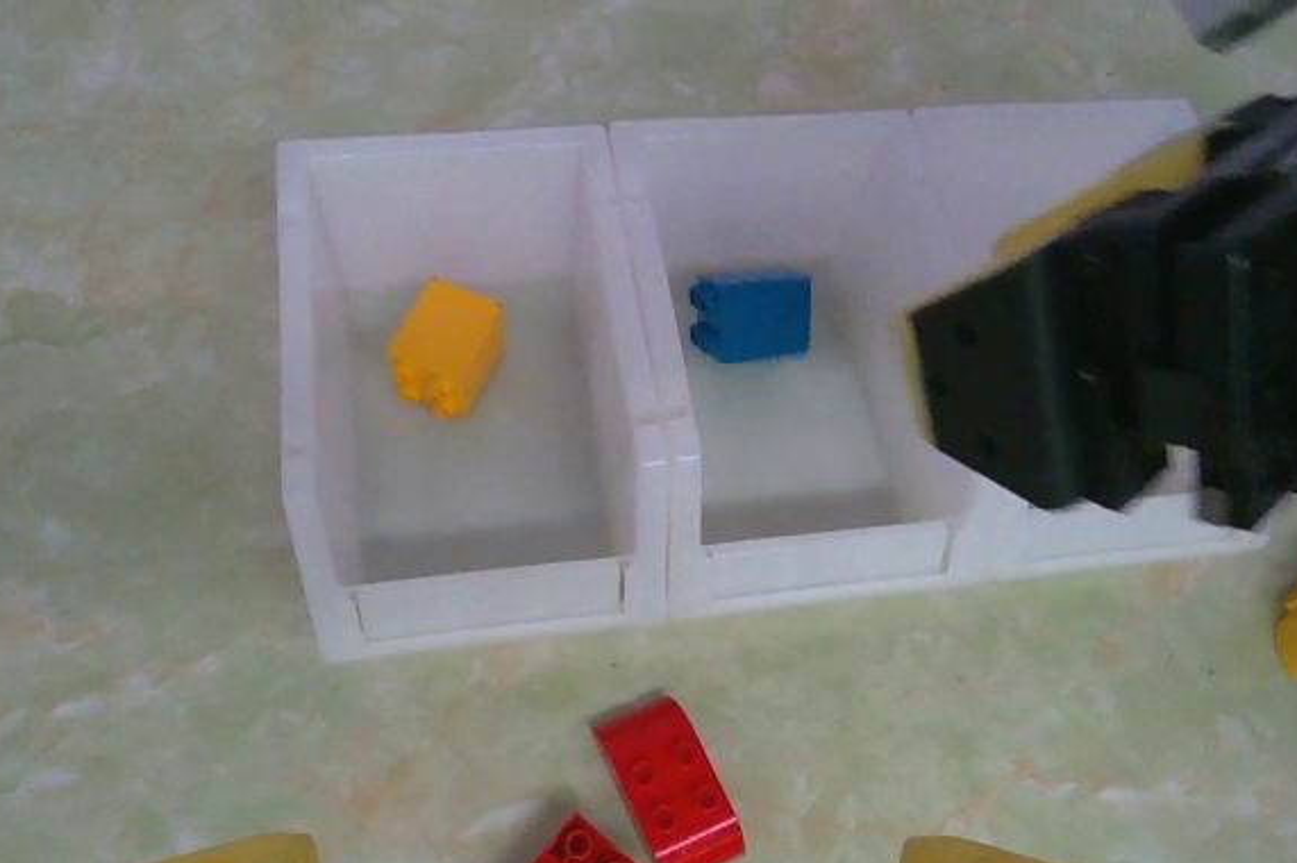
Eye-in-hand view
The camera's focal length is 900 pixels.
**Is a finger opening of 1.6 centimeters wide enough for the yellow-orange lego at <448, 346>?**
no

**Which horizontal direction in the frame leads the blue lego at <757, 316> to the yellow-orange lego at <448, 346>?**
left

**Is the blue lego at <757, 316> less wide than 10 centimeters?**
yes

